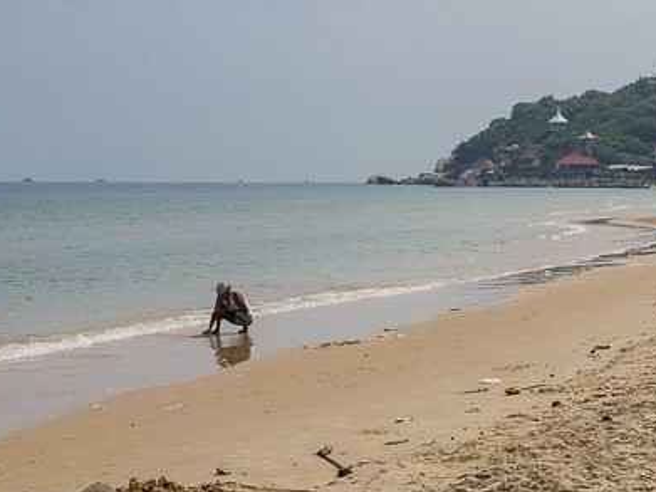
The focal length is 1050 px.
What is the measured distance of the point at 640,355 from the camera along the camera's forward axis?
11603 millimetres

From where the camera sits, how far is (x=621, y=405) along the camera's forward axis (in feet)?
28.1

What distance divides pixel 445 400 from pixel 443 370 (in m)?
2.34

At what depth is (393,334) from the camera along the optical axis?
58.9 ft

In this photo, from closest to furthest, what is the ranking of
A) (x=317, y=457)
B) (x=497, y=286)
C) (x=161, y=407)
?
1. (x=317, y=457)
2. (x=161, y=407)
3. (x=497, y=286)

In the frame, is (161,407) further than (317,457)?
Yes

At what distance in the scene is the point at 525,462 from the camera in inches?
280

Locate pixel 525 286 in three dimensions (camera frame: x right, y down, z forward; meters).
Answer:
(4.99, 1.02, 26.14)

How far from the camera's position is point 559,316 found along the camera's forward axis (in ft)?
60.3

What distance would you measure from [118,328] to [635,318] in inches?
388

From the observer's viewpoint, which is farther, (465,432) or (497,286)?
(497,286)

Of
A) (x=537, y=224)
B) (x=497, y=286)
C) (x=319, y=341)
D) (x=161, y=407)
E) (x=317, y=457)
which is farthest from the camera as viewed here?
(x=537, y=224)

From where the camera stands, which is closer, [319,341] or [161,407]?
[161,407]

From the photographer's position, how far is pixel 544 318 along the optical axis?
60.3ft

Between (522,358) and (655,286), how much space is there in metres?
10.4

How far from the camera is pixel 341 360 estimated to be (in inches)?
606

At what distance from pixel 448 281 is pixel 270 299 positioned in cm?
594

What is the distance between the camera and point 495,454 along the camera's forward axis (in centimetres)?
765

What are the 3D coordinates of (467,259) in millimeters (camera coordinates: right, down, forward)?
(4968, 493, 37166)

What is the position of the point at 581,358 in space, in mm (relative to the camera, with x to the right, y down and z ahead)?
(3162, 1403, 12861)

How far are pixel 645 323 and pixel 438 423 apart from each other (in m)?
7.14

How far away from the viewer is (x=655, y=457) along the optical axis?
22.4 feet

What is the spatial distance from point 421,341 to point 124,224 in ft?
180
